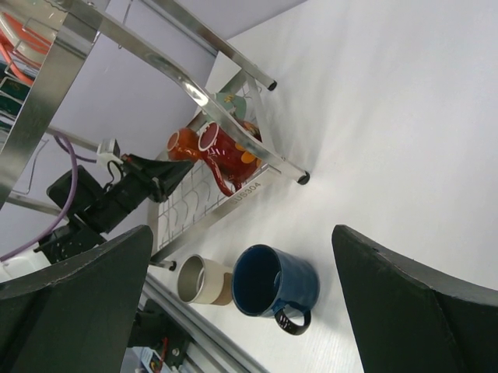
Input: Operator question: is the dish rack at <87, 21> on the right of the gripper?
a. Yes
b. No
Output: b
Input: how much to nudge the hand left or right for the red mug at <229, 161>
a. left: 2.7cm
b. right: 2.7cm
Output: a
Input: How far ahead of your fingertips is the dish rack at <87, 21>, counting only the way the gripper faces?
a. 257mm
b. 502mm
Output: a
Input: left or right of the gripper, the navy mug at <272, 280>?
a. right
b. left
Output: a
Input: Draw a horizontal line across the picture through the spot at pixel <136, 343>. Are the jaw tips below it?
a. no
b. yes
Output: a
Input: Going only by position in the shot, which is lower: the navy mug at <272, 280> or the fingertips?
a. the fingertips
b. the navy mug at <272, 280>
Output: b
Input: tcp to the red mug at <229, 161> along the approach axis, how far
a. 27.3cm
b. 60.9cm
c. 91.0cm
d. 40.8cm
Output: a
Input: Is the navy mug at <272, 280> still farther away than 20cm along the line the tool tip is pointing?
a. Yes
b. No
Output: b
